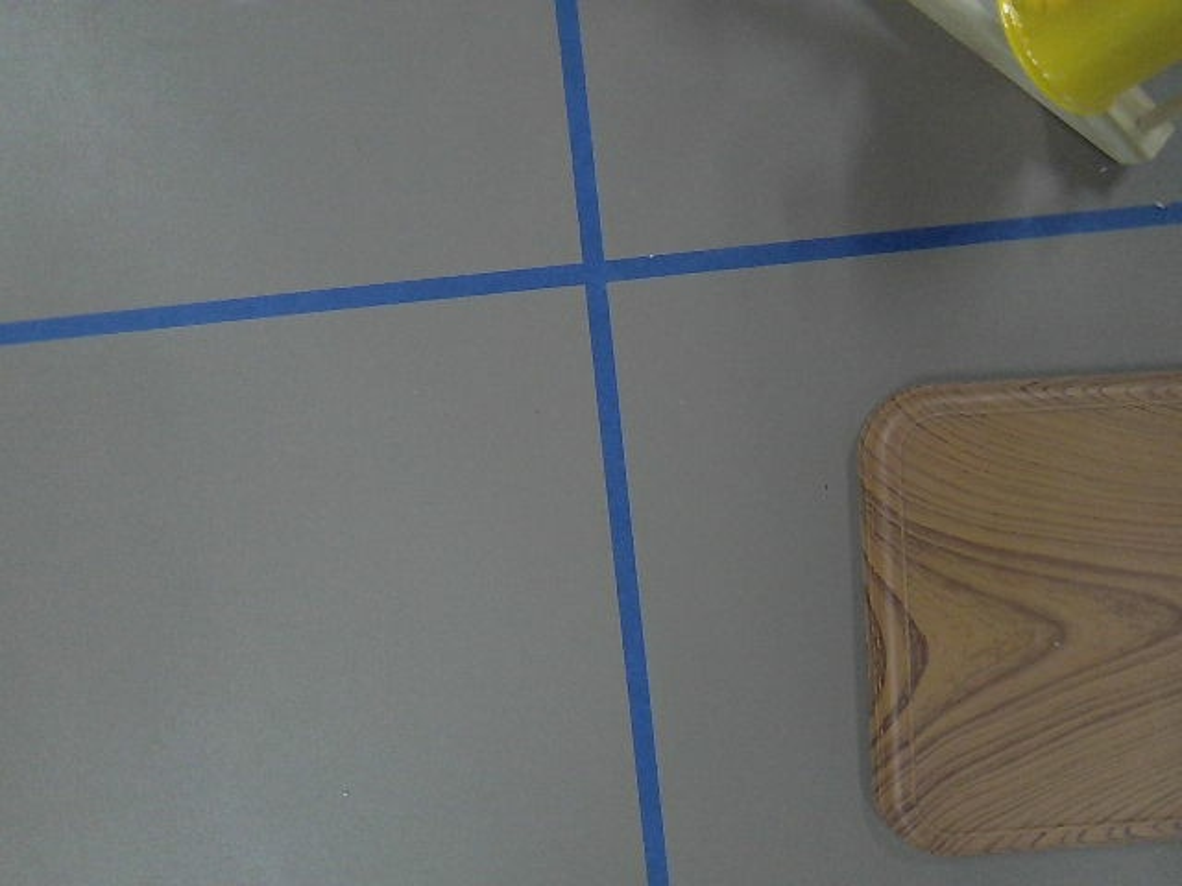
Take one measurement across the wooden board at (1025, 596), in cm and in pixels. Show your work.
True size ≈ 22.0 cm
Edge pixels: (1017, 380), (1035, 847)
Apparent size = sqrt((1035 - 1017)^2 + (847 - 380)^2) = 467 px
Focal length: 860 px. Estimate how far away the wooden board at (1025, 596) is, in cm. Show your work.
Distance = focal length * true size / apparent size = 860 * 22.0 / 467 = 40.5 cm
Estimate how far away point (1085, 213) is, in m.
0.402
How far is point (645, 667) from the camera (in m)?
0.412
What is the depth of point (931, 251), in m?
0.404
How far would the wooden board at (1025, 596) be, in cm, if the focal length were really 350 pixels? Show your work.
Distance = focal length * true size / apparent size = 350 * 22.0 / 467 = 16.5 cm
